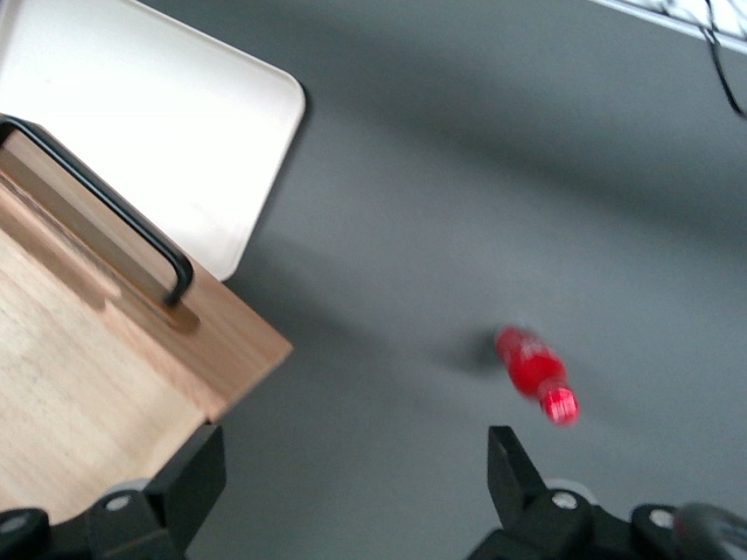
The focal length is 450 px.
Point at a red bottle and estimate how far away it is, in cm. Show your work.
Position in the image: (535, 368)
Endpoints: (521, 392), (557, 356)
Size in the image = √((557 − 521)² + (392 − 356)²) = 51 px
True size ≈ 4.9 cm
Distance from the camera = focal length × true size ÷ size in the image = 450 × 4.9 ÷ 51 = 43.2 cm
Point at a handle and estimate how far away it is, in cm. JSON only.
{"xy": [35, 133], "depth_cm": 28.1}
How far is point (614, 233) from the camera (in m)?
0.523
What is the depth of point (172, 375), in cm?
26.3
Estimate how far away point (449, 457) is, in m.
0.578
